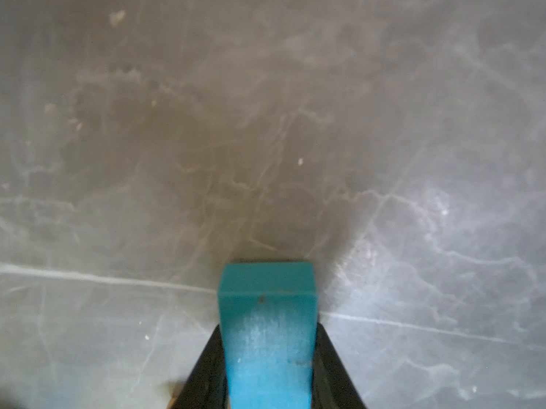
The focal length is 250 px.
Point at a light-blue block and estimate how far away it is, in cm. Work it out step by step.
Location: (268, 297)
Endpoints: (222, 338), (315, 338)
Span in the image = 315 − 222 = 93 px
Real span ≈ 2.9 cm
Distance from the camera = focal length × real span ÷ span in the image = 250 × 2.9 ÷ 93 = 7.8 cm
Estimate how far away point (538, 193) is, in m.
0.070
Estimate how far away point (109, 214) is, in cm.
8.4
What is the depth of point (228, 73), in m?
0.065
